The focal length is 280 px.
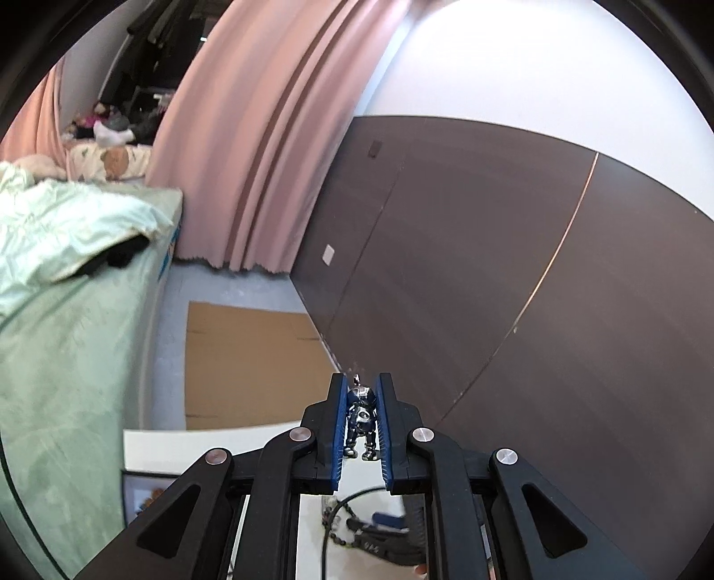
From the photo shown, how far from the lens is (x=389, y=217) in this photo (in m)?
1.080

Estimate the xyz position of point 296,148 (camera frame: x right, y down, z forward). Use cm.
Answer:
(-34.7, -90.4, 131.7)

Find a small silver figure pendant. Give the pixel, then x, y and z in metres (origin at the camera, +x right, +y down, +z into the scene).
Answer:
(363, 420), at (0.001, 0.041, 0.098)

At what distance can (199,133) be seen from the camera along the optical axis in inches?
40.87

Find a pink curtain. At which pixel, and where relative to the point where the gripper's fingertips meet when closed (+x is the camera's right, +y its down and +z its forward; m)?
[250,134], offset (-0.571, -0.959, 1.017)

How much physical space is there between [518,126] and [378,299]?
0.838 metres

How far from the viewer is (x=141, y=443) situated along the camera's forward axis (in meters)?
0.241

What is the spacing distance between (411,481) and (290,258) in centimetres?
177.6

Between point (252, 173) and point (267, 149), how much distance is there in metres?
0.164

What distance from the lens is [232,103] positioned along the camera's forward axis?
1.015 meters

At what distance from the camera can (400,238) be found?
1.018 m

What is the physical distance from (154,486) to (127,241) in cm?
61.8

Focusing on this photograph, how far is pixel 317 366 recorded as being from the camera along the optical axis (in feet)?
4.004

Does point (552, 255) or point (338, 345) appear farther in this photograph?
point (338, 345)

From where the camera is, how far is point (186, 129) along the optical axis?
1.004 metres

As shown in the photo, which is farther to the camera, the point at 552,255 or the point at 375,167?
the point at 375,167

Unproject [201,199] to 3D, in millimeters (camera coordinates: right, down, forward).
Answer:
(-869, -611, 1250)

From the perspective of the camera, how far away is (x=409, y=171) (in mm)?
1004

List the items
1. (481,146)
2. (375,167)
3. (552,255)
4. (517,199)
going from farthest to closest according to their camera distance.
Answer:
(375,167), (481,146), (517,199), (552,255)
